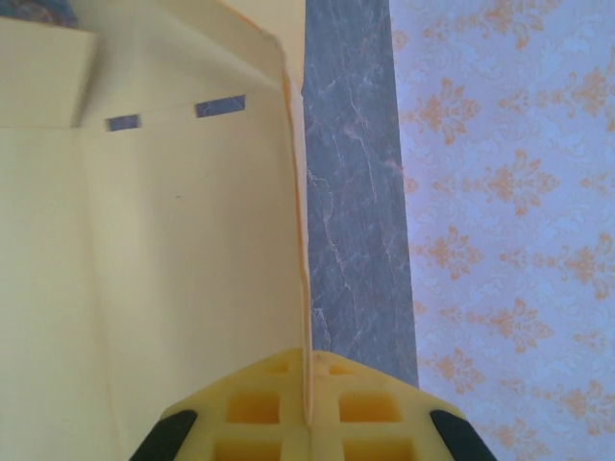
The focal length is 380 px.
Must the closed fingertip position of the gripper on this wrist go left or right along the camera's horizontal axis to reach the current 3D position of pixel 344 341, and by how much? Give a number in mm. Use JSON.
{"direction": "right", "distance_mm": 26}

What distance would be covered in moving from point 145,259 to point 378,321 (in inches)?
9.59

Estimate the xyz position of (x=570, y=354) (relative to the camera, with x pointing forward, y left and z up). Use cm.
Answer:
(34.9, -24.3, -12.0)

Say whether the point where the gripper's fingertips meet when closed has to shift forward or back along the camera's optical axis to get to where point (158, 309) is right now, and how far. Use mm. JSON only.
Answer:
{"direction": "forward", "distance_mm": 59}

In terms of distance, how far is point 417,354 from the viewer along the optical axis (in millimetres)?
454

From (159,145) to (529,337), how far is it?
38.0cm

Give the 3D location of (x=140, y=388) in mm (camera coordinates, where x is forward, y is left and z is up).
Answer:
(154, 70, -66)

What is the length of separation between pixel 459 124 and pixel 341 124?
0.14m

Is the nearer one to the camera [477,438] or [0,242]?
[477,438]

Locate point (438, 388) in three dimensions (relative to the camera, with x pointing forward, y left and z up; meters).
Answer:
(0.448, -0.153, -0.194)

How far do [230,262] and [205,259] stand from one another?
1.0 cm

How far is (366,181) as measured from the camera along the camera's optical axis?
0.32 meters

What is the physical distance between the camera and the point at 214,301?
0.506 feet

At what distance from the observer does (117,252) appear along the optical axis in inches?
5.82

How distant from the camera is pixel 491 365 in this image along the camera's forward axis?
40.0cm

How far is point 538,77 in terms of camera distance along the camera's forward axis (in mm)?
301

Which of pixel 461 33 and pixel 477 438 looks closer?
pixel 477 438

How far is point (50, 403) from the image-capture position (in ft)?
0.45

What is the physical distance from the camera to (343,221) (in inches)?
11.46

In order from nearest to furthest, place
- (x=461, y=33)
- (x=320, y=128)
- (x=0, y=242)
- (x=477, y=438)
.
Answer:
(x=477, y=438) < (x=0, y=242) < (x=320, y=128) < (x=461, y=33)

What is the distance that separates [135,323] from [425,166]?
311 millimetres

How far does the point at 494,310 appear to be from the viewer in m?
0.38

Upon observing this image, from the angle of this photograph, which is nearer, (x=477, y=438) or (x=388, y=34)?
(x=477, y=438)

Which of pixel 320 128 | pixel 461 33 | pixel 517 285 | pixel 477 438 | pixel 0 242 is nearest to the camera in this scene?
pixel 477 438

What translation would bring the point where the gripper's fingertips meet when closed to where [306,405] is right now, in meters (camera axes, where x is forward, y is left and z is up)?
(-0.028, 0.001, 0.004)

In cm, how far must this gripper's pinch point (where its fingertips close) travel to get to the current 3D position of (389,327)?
28.6

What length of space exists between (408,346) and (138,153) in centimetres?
34.6
